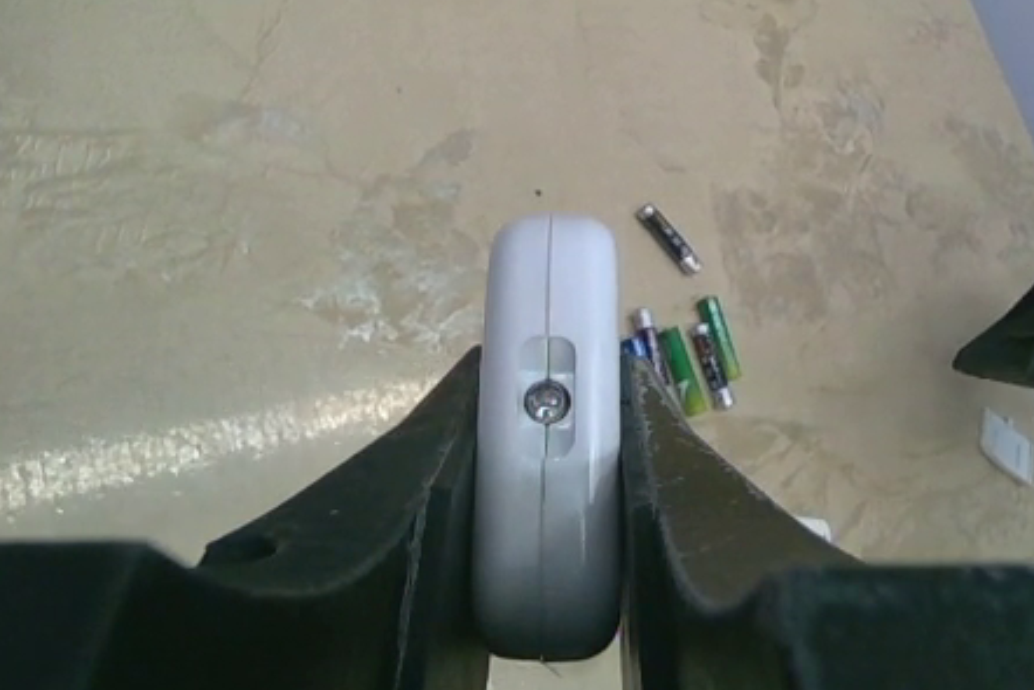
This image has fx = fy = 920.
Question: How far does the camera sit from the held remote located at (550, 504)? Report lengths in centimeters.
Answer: 10.0 centimeters

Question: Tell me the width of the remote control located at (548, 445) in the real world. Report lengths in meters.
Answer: 0.016 meters

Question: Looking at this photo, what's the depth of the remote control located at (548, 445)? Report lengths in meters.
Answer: 0.102 meters

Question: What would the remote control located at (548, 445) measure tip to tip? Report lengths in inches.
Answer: 2.0 inches

